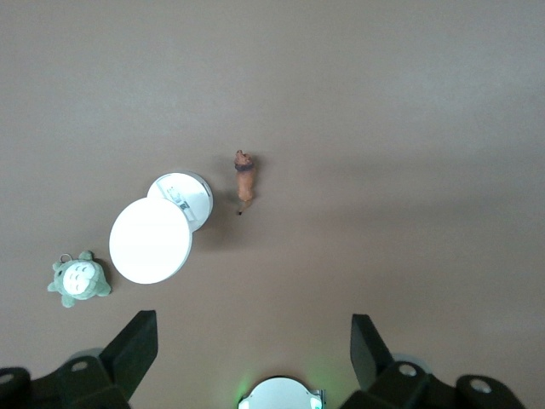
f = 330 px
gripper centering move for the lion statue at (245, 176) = left: 4.2 cm; up: 8.0 cm
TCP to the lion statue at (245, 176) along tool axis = 42.1 cm
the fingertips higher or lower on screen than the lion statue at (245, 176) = lower
